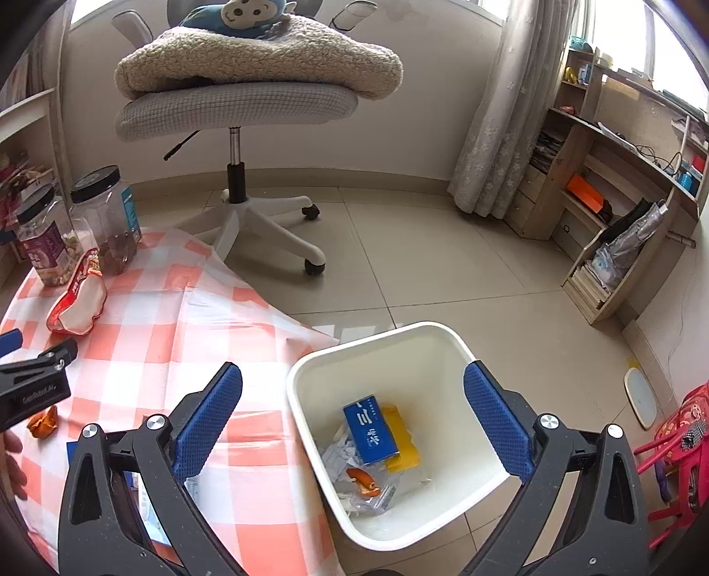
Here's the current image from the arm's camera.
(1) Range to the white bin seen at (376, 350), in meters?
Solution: 0.329 meters
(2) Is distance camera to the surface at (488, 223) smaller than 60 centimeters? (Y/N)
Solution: N
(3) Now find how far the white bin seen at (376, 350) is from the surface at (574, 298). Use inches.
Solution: 43.0 inches
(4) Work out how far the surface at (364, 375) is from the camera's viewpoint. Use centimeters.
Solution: 35.2 centimeters
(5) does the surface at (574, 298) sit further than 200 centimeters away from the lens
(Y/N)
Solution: N
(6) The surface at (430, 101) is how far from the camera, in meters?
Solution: 1.008 meters
